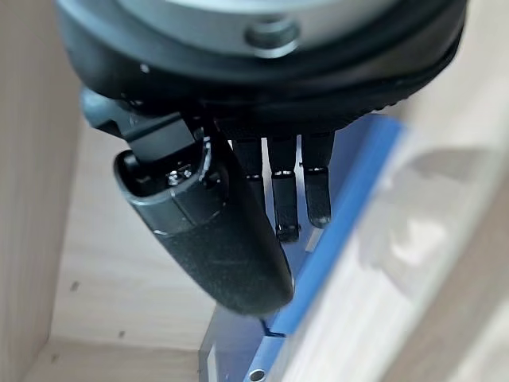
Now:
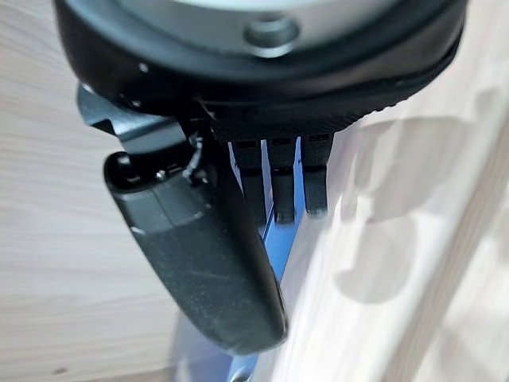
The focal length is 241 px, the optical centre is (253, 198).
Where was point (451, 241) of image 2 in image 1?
[429, 304]
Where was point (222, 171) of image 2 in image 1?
on the gripper
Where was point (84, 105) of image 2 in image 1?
on the gripper
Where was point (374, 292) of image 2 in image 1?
[373, 327]
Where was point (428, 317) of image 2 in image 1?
[407, 354]
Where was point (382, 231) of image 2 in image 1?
[385, 284]
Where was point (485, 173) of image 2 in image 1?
[459, 262]
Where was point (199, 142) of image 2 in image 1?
on the gripper
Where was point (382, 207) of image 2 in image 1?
[388, 266]
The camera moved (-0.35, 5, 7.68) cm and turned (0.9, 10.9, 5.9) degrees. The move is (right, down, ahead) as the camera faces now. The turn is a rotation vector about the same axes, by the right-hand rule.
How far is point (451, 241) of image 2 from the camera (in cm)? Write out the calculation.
In image 1: (429, 304)
Lens distortion: small
Without the rotation = (429, 304) rotated by (-0.9, -10.9, -5.9) degrees = (376, 282)
Shift in x = 376 − 451 = -75 px
Pixels from centre = 376 − 253 = 123 px
Depth = (focal length × move right − pixels from centre × move ahead) ÷ shift = (241 × (-0.35) − 123 × 7.68) ÷ (-75) = (-84.35 − 944.64) ÷ (-75) = -1028.99 ÷ (-75) = 13.7 cm
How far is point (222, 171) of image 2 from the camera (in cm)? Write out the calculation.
In image 1: it moves with the camera, so can't triangulate
Depth by eye ≈ 6.3 cm
